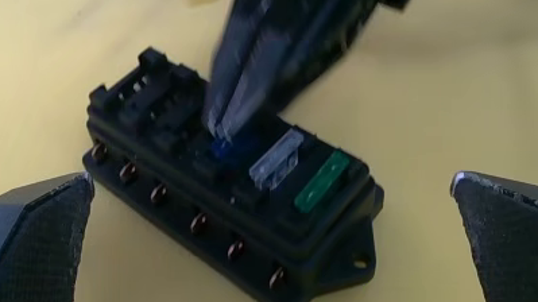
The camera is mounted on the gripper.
**What is the length of the black slotted fuse box at (274,208) at its widest or tallest, whichever is longer?**
About 0.104 m.

**Not the length, the width: how wide is the black slotted fuse box at (274,208)?**
About 0.050 m.

**Can you tell how far the black slotted fuse box at (274,208) is from the camera?**
About 0.148 m.

